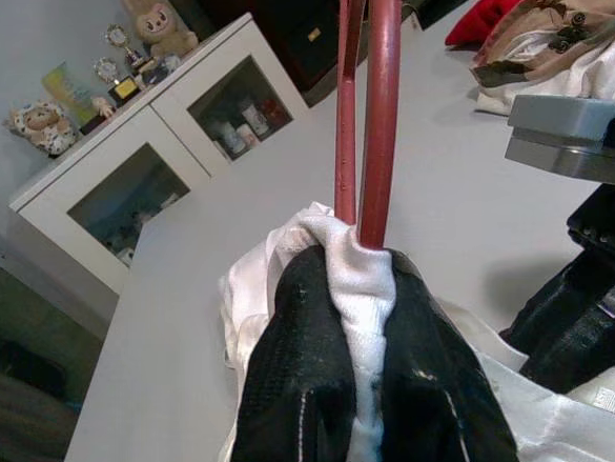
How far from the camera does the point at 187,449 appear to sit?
35.4cm

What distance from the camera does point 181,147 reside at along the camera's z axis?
1052mm

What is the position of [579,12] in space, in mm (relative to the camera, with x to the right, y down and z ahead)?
(265, -213, 411)

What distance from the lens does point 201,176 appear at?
1.095 meters

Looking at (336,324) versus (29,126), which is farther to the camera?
(29,126)

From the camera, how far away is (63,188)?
3.008ft

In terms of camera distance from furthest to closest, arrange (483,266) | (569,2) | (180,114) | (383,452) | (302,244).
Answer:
(180,114)
(569,2)
(483,266)
(302,244)
(383,452)

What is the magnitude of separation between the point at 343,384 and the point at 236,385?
13.73 inches

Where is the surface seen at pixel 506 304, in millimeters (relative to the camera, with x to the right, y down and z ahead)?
(135, 50, 287)

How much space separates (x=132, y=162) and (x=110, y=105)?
13.38 inches

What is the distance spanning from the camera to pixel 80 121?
1.294m

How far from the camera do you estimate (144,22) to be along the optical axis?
1.317m

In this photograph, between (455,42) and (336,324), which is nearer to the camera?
(336,324)

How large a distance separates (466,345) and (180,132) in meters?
1.067

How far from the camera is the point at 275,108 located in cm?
122.9

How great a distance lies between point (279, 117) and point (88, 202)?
56.2 centimetres

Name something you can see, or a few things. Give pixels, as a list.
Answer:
- pink bars (377,107)

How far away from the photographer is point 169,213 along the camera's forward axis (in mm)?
870
